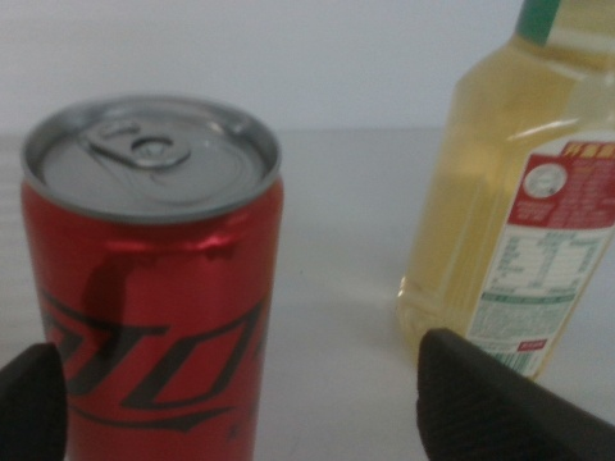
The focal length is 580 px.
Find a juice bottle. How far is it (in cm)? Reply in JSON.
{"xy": [533, 218], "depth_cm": 20.1}
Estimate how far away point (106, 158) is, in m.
0.149
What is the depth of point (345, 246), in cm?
34.6
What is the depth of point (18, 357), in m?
0.107
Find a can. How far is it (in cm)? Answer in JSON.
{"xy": [151, 282], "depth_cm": 11.5}
